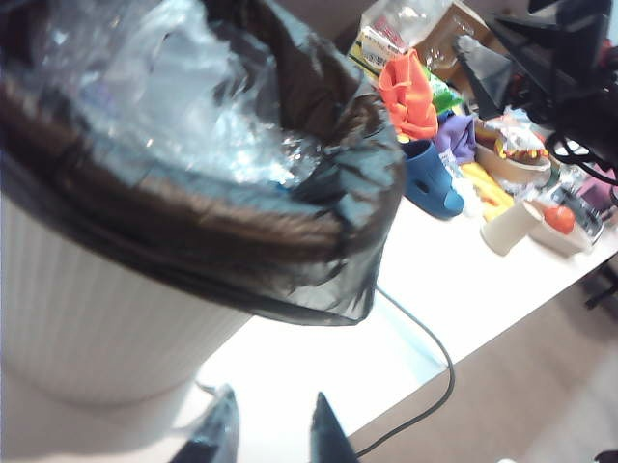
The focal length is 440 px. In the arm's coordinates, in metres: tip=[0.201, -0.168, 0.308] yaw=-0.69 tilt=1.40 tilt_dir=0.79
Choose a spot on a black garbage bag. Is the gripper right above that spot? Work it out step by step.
Black garbage bag: at (293, 258)
Spot straight below the gripper: below the image
Gap right in the image ≈ 0.017 m
Gap up in the image ≈ 0.089 m
Image right, in the arm's axes = (cos(yaw), sin(yaw)) = (cos(-0.69), sin(-0.69)) = (0.771, -0.637)
Image up, in the arm's axes = (-sin(yaw), cos(yaw)) = (0.637, 0.771)
Move = gap right × image right + gap up × image up = 0.017 × (0.771, -0.637) + 0.089 × (0.637, 0.771) = (0.070, 0.058) m
Target = tip + move = (0.201, -0.168) + (0.070, 0.058) = (0.271, -0.110) m
Distance to move = √(0.070² + 0.058²) = 0.091 m
Lined up (within 0.02 m)? 0.091 ≥ 0.02, so no
